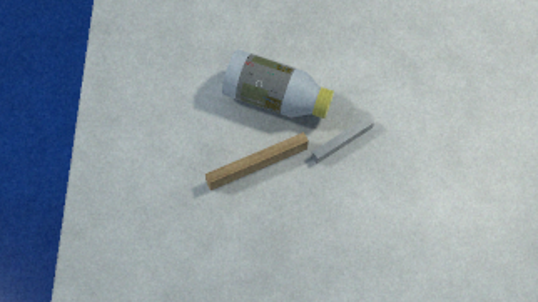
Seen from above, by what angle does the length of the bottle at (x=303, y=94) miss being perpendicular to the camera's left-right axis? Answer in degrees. 74°
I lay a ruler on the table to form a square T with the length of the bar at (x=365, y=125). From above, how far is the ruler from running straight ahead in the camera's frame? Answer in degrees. 36°
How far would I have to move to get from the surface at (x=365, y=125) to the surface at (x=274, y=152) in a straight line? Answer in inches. 3.9 inches
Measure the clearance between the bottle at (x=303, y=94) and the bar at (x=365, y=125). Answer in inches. 0.8 inches
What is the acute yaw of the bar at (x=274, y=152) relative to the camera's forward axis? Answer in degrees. 60°
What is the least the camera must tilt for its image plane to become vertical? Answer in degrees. 63°
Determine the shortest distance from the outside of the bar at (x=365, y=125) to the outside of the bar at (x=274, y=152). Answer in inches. 0.4 inches
